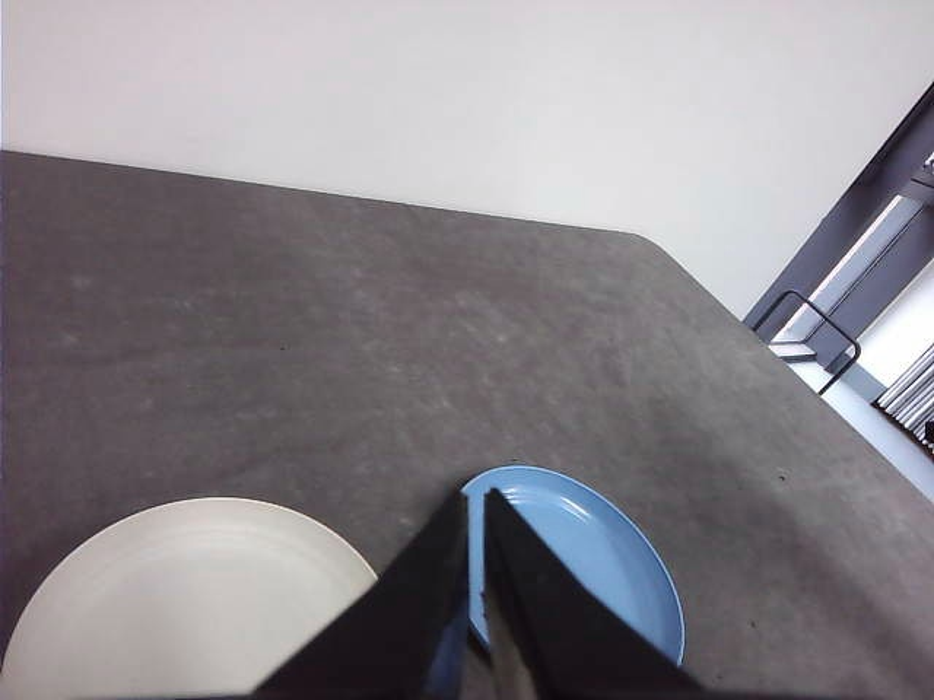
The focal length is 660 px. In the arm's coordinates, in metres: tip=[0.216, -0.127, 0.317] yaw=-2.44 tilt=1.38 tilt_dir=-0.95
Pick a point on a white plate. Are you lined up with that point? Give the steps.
White plate: pixel (183, 592)
Where the gripper would land, going straight down: below the picture
Gap right in the picture ≈ -0.072 m
Gap up in the picture ≈ 0.168 m
Picture right, in the arm's axes = (cos(yaw), sin(yaw)) = (cos(-2.44), sin(-2.44)) = (-0.764, -0.645)
Picture up, in the arm's axes = (-sin(yaw), cos(yaw)) = (0.645, -0.764)
Move = gap right · picture right + gap up · picture up = -0.072 · (-0.764, -0.645) + 0.168 · (0.645, -0.764) = (0.163, -0.082) m
Goal = tip + move = (0.216, -0.127) + (0.163, -0.082) = (0.379, -0.209) m
Length of the move = √(0.163² + (-0.082)²) = 0.182 m
Lined up (within 0.02 m)? 0.182 ≥ 0.02, so no
